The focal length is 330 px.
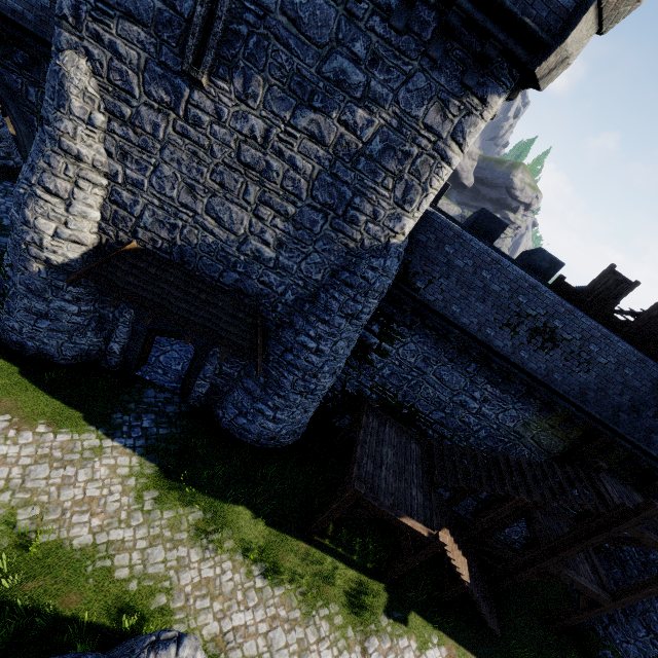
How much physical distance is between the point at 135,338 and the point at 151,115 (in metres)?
7.26

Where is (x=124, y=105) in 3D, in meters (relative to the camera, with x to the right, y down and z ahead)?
(-5.10, -5.59, 8.22)

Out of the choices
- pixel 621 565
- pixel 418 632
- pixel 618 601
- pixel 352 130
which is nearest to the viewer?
pixel 352 130

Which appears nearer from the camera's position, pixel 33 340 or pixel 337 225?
pixel 337 225

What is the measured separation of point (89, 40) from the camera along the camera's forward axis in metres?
7.61

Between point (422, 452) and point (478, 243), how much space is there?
25.8ft

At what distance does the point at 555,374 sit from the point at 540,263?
521 cm

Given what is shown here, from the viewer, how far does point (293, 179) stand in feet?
29.0

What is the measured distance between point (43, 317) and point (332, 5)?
12041 mm

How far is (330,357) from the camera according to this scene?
11.0 m

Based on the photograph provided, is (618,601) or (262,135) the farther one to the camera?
(618,601)

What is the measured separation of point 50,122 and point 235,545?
12.6 m

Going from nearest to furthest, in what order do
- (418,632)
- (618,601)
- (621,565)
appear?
(418,632)
(618,601)
(621,565)

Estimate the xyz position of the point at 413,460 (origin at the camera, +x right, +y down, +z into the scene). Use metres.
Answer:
(3.09, 4.78, 12.00)

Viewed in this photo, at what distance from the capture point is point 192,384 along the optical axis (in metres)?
12.9

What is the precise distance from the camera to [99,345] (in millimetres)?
12000

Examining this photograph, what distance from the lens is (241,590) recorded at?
9.19 meters

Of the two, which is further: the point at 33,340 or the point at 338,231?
the point at 33,340

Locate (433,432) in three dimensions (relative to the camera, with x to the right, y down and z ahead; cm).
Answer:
(466, 461, 1468)

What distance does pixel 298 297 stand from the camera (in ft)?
34.9

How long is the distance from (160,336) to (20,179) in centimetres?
727

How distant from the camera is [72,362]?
11781 mm

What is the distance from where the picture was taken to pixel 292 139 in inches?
329
